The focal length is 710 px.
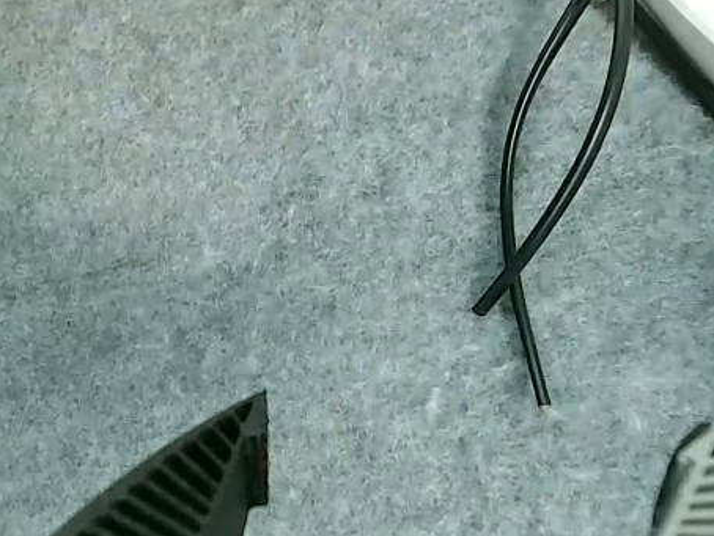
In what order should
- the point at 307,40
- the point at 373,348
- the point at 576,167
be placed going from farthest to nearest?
the point at 307,40, the point at 373,348, the point at 576,167

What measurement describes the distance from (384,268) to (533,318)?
0.048m

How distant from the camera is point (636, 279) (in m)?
0.216

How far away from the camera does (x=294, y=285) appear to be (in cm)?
23.4

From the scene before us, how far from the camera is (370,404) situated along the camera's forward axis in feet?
0.733

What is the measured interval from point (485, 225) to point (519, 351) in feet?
0.132

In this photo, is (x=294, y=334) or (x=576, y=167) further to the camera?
(x=294, y=334)

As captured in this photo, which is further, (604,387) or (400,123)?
(400,123)

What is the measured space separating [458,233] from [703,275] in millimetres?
70

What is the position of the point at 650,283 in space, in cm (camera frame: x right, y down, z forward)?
(8.5, 0.5, 21.5)

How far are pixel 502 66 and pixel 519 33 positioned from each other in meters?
0.012

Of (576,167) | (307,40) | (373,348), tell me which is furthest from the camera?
(307,40)

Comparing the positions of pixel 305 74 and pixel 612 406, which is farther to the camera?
pixel 305 74

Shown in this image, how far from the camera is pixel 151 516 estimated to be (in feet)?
0.303

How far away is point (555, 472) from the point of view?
0.212 m

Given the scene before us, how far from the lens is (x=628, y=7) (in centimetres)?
19.9

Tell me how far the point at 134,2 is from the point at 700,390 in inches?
8.96

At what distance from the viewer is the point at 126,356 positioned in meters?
0.240

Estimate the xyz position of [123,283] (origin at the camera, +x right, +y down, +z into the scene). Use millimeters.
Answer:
(-82, 5, 245)

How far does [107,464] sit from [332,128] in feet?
0.452

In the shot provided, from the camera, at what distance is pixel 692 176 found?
0.218m

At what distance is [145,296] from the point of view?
0.243 metres

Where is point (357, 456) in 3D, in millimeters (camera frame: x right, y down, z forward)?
(0, 59, 221)
